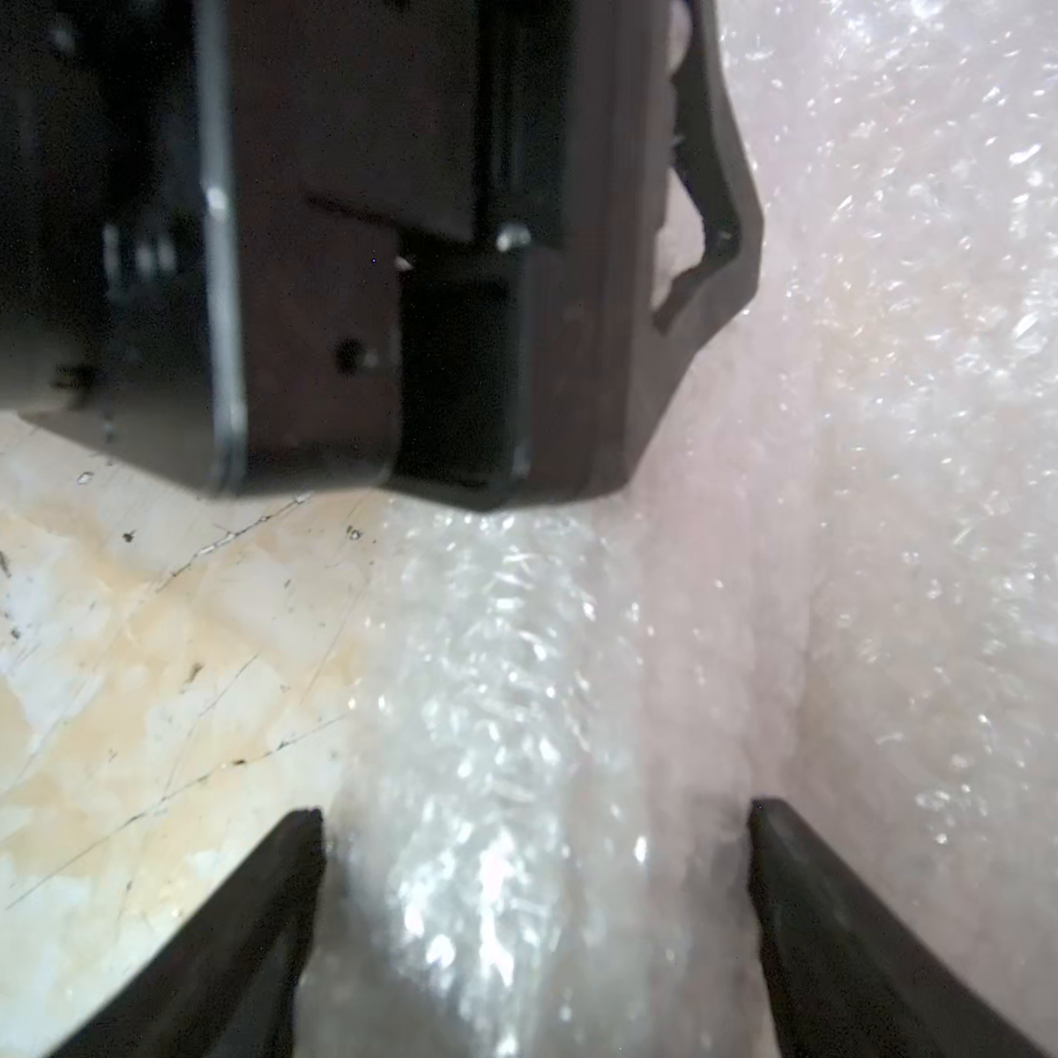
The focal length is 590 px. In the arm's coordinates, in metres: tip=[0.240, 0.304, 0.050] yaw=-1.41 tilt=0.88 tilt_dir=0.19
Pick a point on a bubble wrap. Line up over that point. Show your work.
Bubble wrap: pixel (879, 611)
Going straight down, the gripper lands at: (538, 842)
Error right in the image ≈ 0.085 m
Error up in the image ≈ 0.049 m
Image right, in the arm's axes = (cos(yaw), sin(yaw)) = (cos(-1.41), sin(-1.41)) = (0.160, -0.987)
Image up, in the arm's axes = (-sin(yaw), cos(yaw)) = (0.987, 0.160)
Move = error right × image right + error up × image up = 0.085 × (0.160, -0.987) + 0.049 × (0.987, 0.160) = (0.062, -0.076) m
New position = tip + move = (0.240, 0.304) + (0.062, -0.076) = (0.302, 0.228) m
Distance to move = √(0.062² + (-0.076)²) = 0.098 m
Lined up already (within 0.02 m)? 0.098 ≥ 0.02, so no
